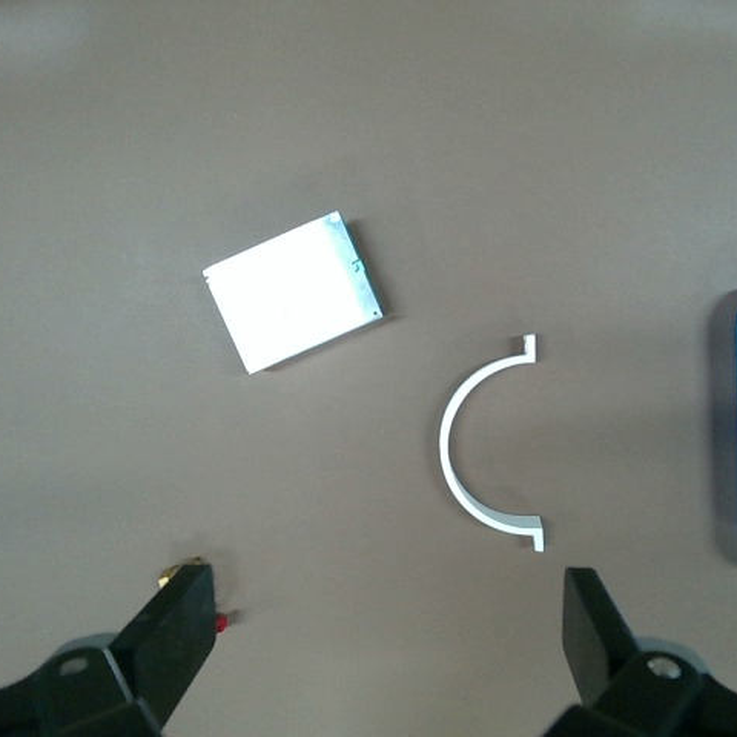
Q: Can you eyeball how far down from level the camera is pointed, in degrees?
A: 81
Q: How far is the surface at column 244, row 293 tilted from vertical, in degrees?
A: 89
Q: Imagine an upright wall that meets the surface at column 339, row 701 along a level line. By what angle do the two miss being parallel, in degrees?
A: 90
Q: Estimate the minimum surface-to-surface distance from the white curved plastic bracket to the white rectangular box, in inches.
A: 3.7
